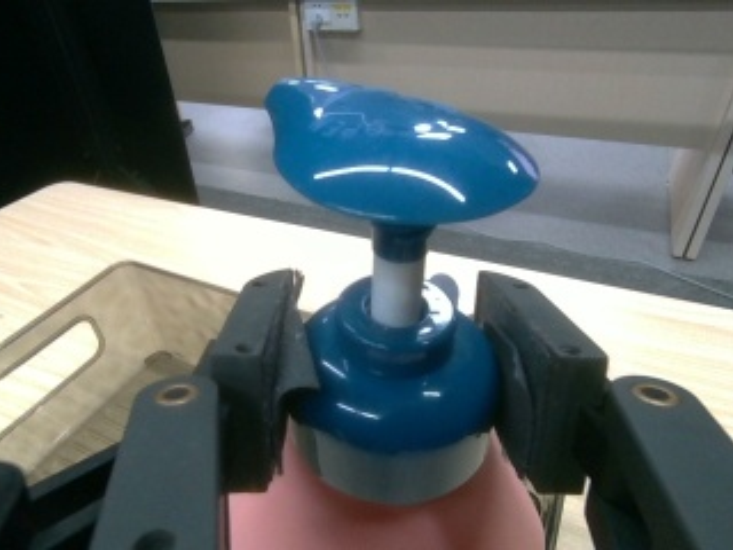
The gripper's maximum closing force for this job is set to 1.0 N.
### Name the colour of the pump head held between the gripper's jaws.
Dark blue

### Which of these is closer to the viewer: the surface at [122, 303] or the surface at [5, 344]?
The surface at [5, 344], I think.

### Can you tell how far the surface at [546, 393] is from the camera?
Estimated at 7.2 cm.

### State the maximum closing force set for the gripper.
The maximum closing force is set to 1.0 N.

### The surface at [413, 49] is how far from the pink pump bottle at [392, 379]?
Straight line: 154.6 cm.

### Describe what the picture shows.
A robot gripper's two dark jaws are around the blue pump top of a pink bottle, with a translucent bin on a light wooden table behind it.

